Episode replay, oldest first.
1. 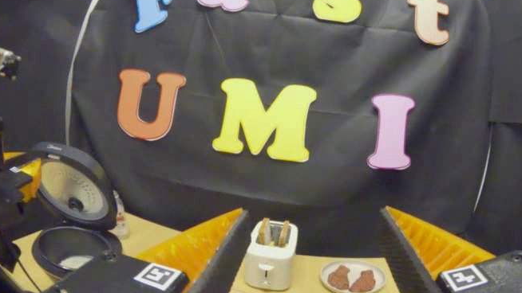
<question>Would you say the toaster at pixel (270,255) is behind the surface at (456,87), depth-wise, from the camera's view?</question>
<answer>no</answer>
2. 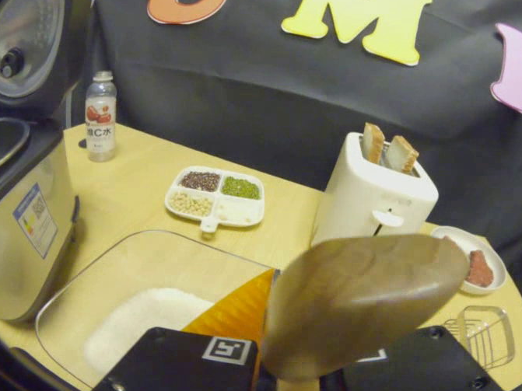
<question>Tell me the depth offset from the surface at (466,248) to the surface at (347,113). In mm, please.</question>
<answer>167 mm</answer>
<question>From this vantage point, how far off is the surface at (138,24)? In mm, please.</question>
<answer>521 mm</answer>
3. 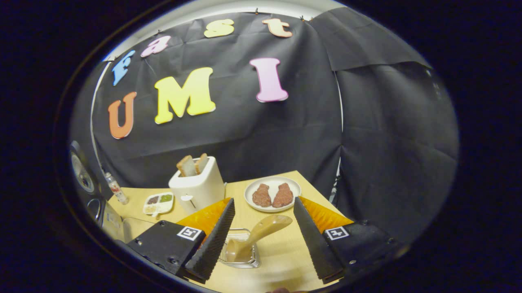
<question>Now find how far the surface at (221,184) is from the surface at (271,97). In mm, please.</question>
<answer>542 mm</answer>
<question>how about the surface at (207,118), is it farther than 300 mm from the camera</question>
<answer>yes</answer>
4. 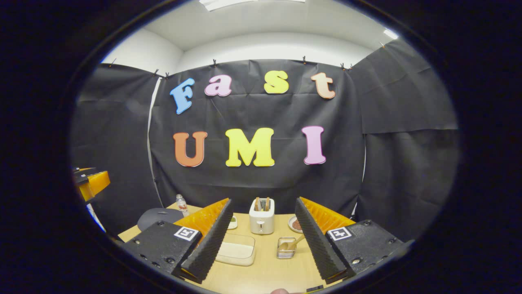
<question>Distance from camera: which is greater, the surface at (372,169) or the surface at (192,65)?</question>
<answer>the surface at (192,65)</answer>
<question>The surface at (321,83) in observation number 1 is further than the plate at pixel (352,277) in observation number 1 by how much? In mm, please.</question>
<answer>270 mm</answer>
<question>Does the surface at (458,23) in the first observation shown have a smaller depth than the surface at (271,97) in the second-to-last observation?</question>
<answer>no</answer>
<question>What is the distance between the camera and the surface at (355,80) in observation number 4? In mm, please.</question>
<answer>851 mm</answer>
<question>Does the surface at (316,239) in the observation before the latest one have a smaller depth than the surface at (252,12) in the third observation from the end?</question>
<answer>yes</answer>
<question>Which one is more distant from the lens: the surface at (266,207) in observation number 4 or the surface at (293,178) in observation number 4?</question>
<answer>the surface at (293,178) in observation number 4</answer>
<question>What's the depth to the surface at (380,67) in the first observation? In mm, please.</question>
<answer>886 mm</answer>
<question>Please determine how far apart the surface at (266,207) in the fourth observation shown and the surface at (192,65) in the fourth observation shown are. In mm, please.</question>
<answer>1642 mm</answer>
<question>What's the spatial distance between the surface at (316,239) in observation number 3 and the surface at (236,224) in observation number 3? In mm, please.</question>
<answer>343 mm</answer>
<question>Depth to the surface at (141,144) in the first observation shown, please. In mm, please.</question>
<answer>1007 mm</answer>
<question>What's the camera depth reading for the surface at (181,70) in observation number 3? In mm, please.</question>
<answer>524 mm</answer>
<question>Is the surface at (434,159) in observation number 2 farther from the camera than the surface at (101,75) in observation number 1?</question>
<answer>no</answer>
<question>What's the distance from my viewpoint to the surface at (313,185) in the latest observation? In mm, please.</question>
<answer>929 mm</answer>
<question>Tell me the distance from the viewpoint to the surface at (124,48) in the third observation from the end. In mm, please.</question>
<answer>569 mm</answer>
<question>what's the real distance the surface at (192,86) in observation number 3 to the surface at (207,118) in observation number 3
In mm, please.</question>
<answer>241 mm</answer>
